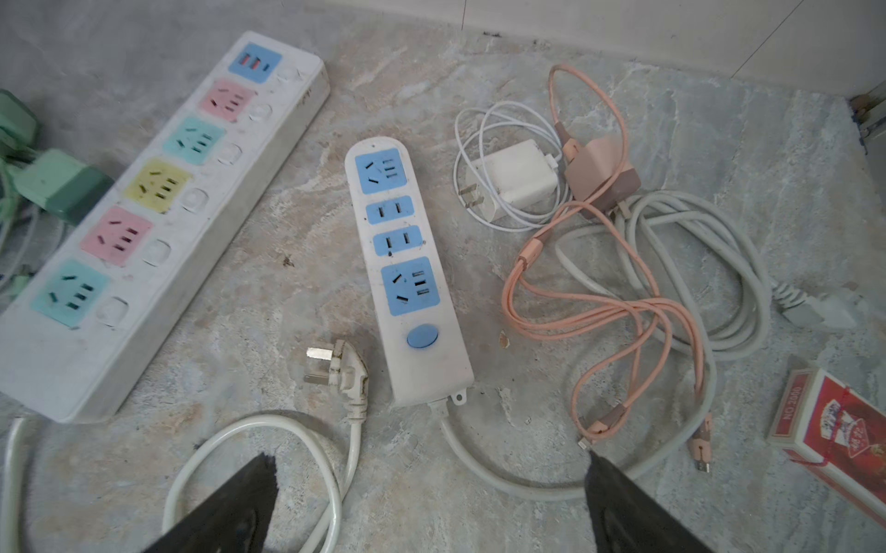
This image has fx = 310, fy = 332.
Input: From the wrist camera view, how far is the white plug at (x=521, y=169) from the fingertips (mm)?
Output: 227 mm
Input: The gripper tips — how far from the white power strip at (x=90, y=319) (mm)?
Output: 233 mm
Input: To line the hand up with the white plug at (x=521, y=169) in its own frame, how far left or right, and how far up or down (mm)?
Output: right by 80 mm, up by 61 mm
